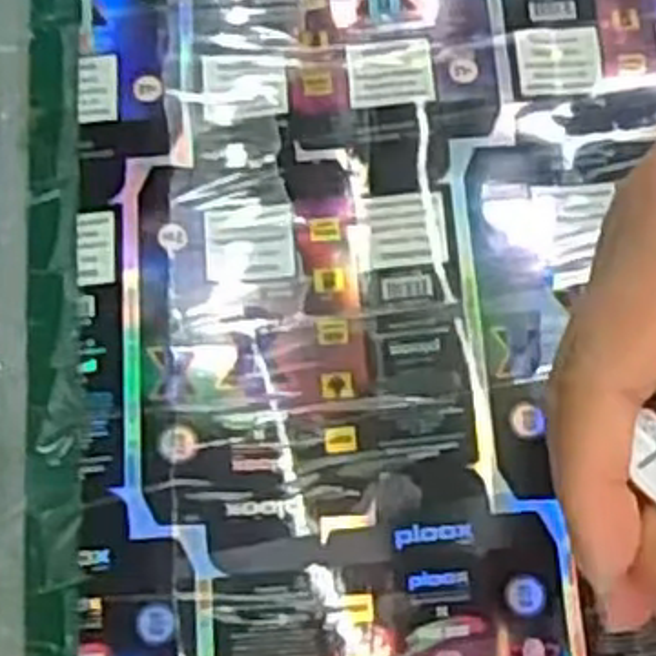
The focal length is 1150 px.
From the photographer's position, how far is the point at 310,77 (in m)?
0.544

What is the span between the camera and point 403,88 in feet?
1.769

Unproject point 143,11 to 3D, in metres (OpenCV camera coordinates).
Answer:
(-0.087, -0.150, 0.557)

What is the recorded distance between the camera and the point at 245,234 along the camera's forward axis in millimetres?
518

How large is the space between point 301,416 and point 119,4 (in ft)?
0.728

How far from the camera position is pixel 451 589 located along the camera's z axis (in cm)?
45.8

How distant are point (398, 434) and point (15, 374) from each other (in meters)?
0.166

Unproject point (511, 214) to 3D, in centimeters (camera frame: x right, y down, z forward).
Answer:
(8.2, -5.1, 51.2)

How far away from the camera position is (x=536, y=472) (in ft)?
1.547

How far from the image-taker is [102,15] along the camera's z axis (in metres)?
0.558

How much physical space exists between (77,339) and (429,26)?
22.0cm

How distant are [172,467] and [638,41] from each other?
29.3 cm

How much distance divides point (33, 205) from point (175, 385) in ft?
0.363

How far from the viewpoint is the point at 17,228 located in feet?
1.717

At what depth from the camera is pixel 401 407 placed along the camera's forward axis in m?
0.488

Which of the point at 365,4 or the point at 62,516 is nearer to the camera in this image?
the point at 62,516

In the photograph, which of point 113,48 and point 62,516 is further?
point 113,48

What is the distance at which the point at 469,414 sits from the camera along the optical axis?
483 mm

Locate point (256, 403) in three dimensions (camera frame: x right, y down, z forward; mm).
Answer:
(-30, 32, 489)

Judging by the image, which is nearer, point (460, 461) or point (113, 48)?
point (460, 461)

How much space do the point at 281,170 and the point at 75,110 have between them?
10.0cm
